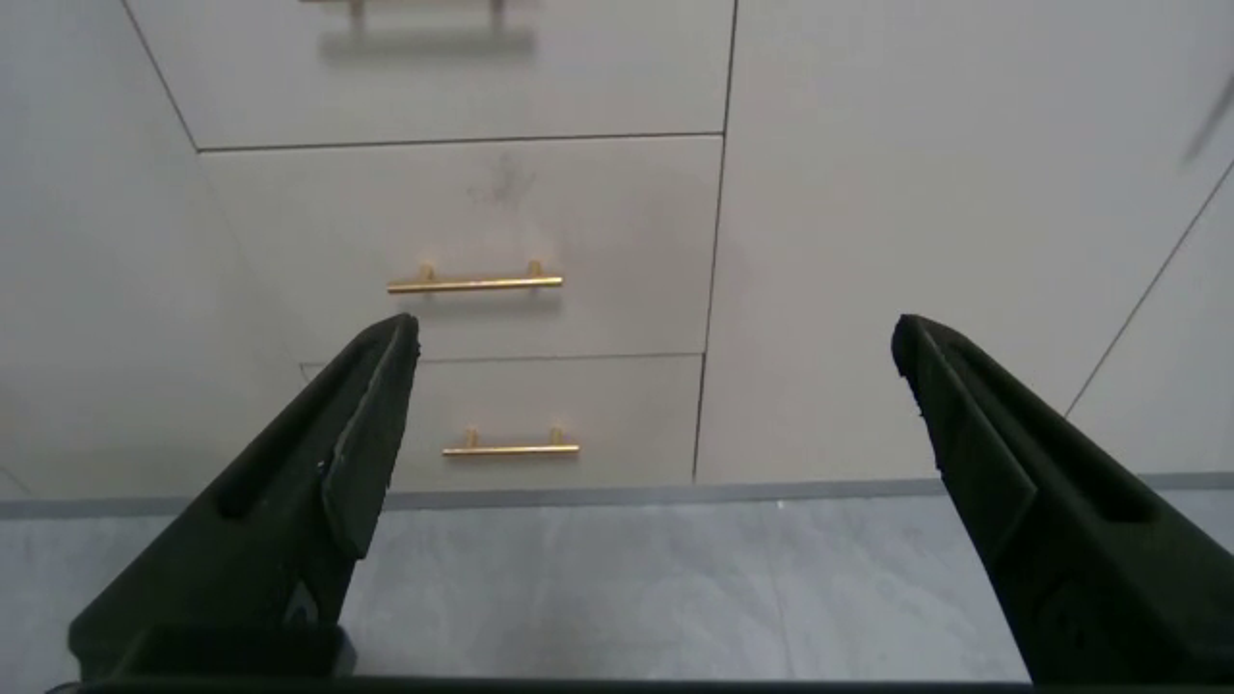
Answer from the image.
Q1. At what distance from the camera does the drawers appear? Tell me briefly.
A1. About 526 mm.

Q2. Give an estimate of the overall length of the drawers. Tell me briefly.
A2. Estimated 408 mm.

